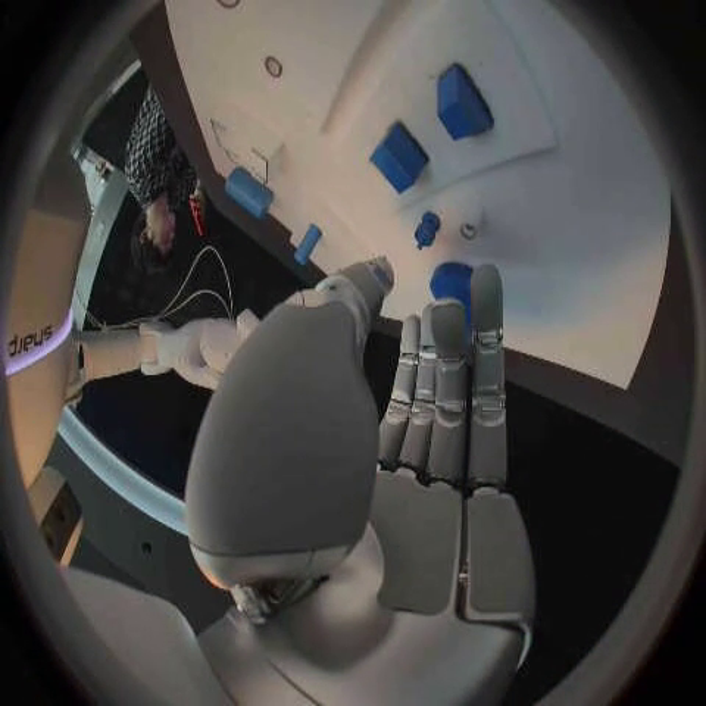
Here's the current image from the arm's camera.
Question: What's the distance from my viewpoint to the spot at (300, 194)?
Answer: 7.0 in.

Question: Tell me if the spot at (528, 293) is farther away than the spot at (300, 165). Reply YES or NO.
Answer: NO.

Question: What depth does the camera see the spot at (416, 266) at?
Answer: 7.1 in.

Question: At what distance from the camera does the spot at (300, 138) appear?
Answer: 4.3 in.

Question: How far away from the viewer does the spot at (522, 346) sit?
Answer: 6.1 in.

